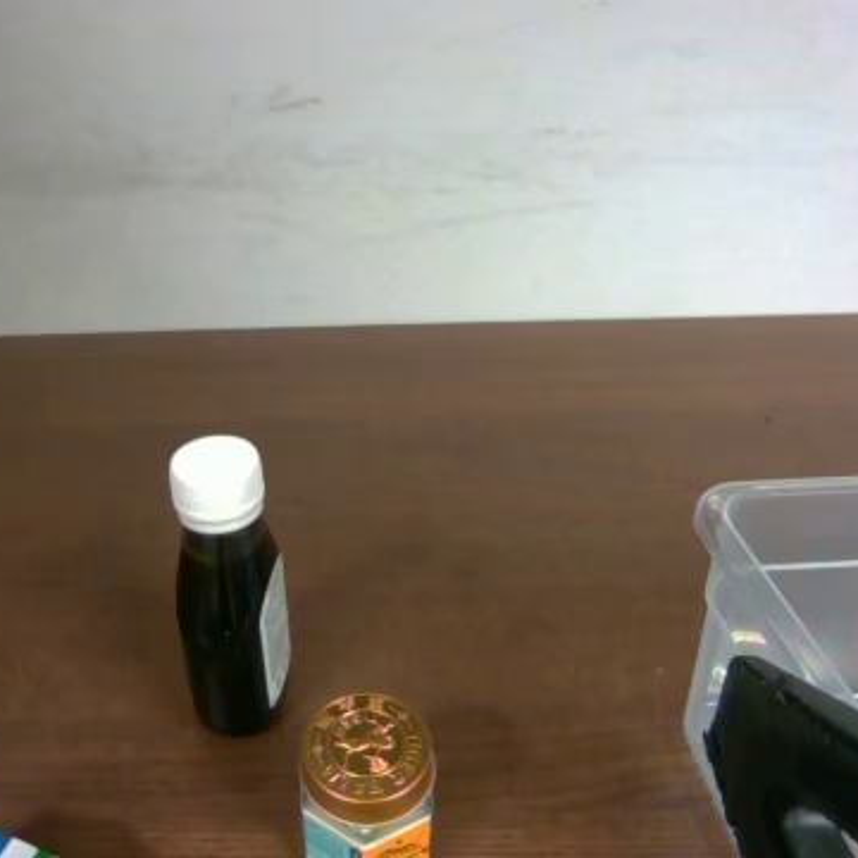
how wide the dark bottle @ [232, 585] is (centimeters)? 3.8 centimeters
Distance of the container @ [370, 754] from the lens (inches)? 8.9 inches
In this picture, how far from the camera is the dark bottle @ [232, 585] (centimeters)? 25.8 centimeters
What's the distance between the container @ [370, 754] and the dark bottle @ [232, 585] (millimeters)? 70 millimeters
